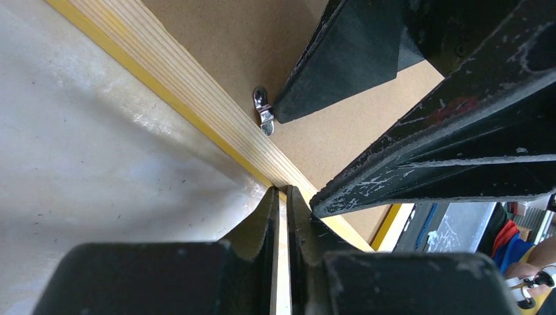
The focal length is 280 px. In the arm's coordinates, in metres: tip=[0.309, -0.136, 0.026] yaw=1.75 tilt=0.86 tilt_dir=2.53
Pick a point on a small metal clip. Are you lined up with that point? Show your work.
Small metal clip: at (263, 107)
Where the gripper would land if lowered straight down: (264, 185)
Offset right in the image ≈ -0.007 m
Offset up in the image ≈ 0.046 m
Image right, in the arm's axes = (cos(yaw), sin(yaw)) = (cos(1.75), sin(1.75)) = (-0.178, 0.984)
Image up, in the arm's axes = (-sin(yaw), cos(yaw)) = (-0.984, -0.178)
Move = offset right × image right + offset up × image up = -0.007 × (-0.178, 0.984) + 0.046 × (-0.984, -0.178) = (-0.044, -0.015) m
Target = tip + move = (0.309, -0.136) + (-0.044, -0.015) = (0.265, -0.151) m
Distance to move = √((-0.044)² + (-0.015)²) = 0.046 m
Lined up (within 0.02 m)? 0.046 ≥ 0.02, so no
